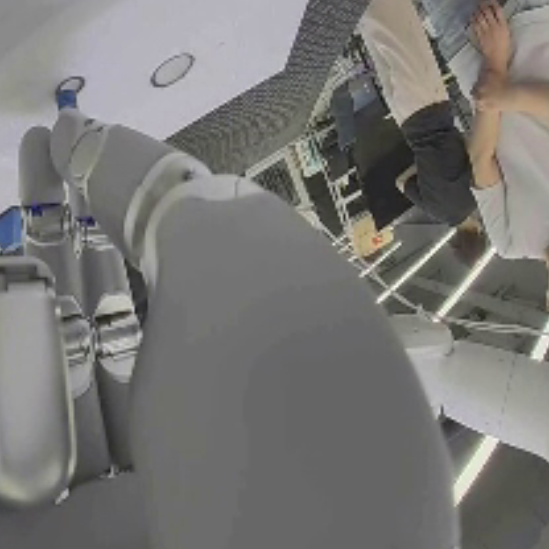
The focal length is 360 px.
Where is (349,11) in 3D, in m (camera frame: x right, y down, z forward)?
(0.061, -0.146, 0.229)

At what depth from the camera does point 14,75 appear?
0.085 m

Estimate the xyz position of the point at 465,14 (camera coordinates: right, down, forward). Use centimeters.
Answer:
(52.0, -50.5, 77.4)

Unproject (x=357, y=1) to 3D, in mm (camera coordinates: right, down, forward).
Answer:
(65, -147, 219)

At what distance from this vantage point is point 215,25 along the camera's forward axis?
0.142 m

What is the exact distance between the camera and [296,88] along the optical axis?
0.329 meters

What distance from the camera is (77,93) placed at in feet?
0.385

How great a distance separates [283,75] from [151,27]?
0.180 metres

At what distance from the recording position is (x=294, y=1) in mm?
169

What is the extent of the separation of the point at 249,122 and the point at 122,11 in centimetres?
25.5

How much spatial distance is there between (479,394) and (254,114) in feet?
1.264

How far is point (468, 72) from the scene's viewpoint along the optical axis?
0.848 meters

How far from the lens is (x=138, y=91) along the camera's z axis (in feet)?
0.488

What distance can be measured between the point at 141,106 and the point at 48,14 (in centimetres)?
9.1

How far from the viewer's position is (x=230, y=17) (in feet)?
0.476

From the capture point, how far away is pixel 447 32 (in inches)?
32.92
